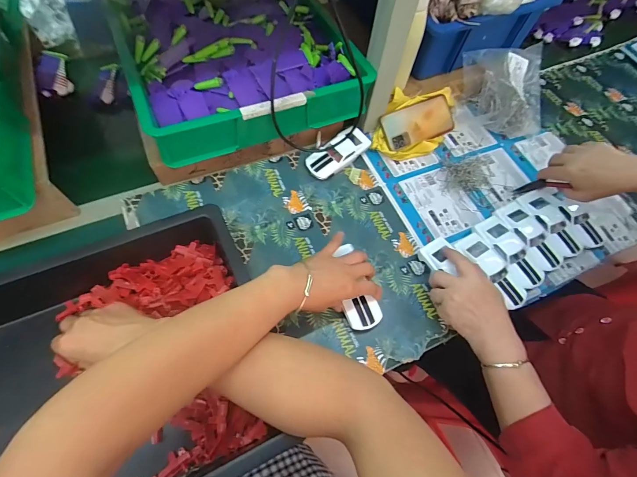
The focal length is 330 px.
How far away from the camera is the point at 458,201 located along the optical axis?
1.986 ft

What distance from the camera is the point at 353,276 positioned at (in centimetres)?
44.4

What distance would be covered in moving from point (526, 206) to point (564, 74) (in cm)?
45.4

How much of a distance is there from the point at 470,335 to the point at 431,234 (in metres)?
0.18

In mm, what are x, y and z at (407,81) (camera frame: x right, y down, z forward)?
(174, -306, 632)

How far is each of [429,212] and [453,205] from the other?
0.05 metres

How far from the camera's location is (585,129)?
698mm

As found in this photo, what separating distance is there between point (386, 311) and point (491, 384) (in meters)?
0.16

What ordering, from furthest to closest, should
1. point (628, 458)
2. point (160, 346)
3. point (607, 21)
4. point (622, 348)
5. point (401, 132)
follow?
point (607, 21) → point (401, 132) → point (622, 348) → point (628, 458) → point (160, 346)

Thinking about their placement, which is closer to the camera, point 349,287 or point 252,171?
point 349,287

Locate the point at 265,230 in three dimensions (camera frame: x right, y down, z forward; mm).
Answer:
(-89, -13, 549)

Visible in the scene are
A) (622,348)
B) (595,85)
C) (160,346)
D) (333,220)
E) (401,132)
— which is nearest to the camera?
(160,346)

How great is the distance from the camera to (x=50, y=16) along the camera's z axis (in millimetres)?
716

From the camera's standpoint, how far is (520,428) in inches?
15.11

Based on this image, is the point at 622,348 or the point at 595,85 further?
the point at 595,85

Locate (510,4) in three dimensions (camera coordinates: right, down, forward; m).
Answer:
(0.316, -0.385, 0.535)

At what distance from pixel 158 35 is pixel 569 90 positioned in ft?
2.92

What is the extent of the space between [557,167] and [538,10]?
1.046 feet

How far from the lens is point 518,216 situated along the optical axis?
565 mm

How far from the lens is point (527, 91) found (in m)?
0.66

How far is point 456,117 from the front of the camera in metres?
0.70

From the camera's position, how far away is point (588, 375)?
17.54 inches

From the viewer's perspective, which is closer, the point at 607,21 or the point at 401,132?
the point at 401,132
